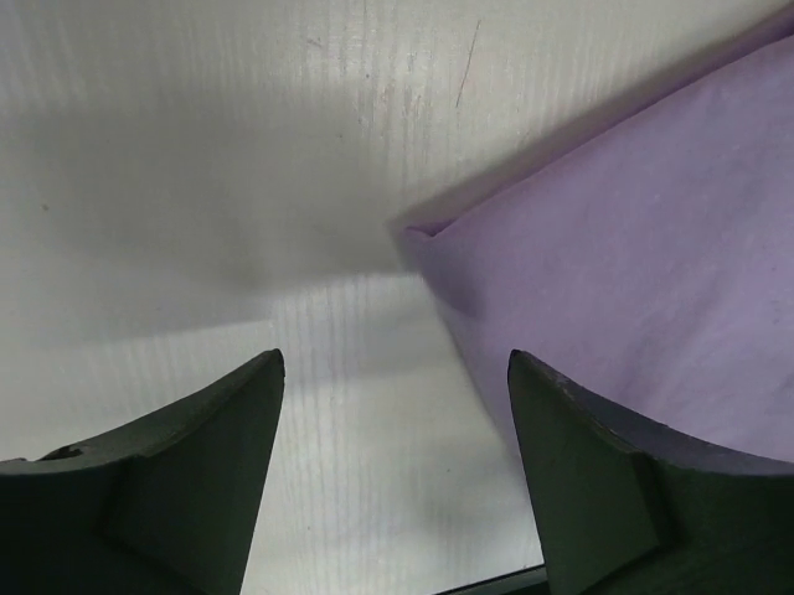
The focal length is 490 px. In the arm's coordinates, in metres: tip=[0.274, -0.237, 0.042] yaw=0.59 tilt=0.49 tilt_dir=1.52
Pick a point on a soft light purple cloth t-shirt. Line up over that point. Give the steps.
Soft light purple cloth t-shirt: pixel (633, 265)
Spot straight below the gripper: (368, 316)
Offset right in the picture ≈ 0.106 m
Offset up in the picture ≈ 0.009 m
Picture right, in the arm's axes = (cos(yaw), sin(yaw)) = (cos(0.59), sin(0.59)) = (0.831, 0.556)
Picture up, in the arm's axes = (-sin(yaw), cos(yaw)) = (-0.556, 0.831)
Move = offset right × picture right + offset up × picture up = 0.106 × (0.831, 0.556) + 0.009 × (-0.556, 0.831) = (0.083, 0.066) m
Target = tip + move = (0.274, -0.237) + (0.083, 0.066) = (0.357, -0.171) m
Length of the move = √(0.083² + 0.066²) = 0.106 m
Already lined up (within 0.02 m)? 0.106 ≥ 0.02, so no
